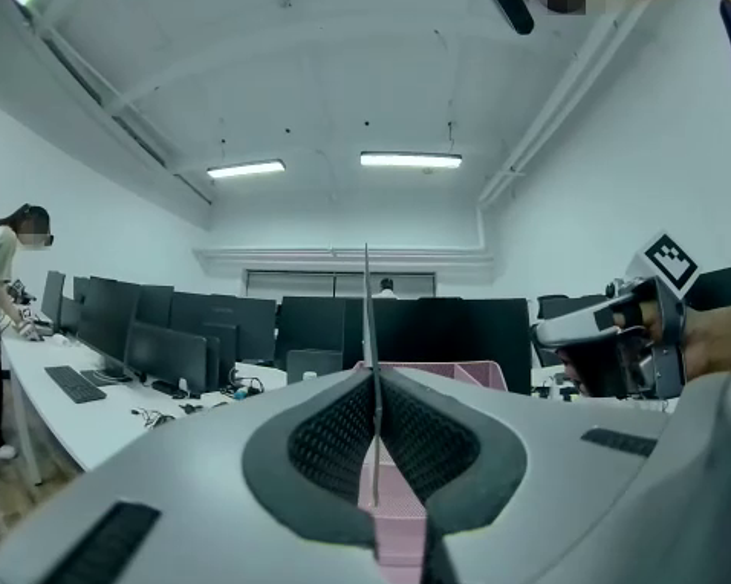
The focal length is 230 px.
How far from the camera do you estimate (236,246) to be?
3412 mm

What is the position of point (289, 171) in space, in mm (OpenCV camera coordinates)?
(-1203, -1851, 3199)

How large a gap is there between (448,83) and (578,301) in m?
2.334

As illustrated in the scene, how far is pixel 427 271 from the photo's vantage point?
370.9 centimetres

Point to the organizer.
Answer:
[438,370]

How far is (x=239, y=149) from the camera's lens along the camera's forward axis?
2.688 meters

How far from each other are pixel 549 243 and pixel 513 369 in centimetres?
243.4

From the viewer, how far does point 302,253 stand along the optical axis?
340.9cm

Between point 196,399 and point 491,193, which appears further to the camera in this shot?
point 491,193

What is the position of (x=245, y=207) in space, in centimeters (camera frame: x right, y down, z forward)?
(-219.7, -148.9, 372.6)

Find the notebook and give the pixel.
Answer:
(370,312)

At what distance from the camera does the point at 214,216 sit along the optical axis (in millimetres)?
3753

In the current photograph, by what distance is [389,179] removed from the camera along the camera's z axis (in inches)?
135.01

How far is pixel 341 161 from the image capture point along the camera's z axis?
296.2cm

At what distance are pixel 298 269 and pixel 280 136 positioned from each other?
2.083 metres

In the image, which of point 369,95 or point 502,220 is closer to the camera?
point 369,95

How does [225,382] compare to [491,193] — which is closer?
[225,382]

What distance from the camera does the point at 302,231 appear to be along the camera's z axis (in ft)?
11.964

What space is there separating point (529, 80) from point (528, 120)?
23.29 inches
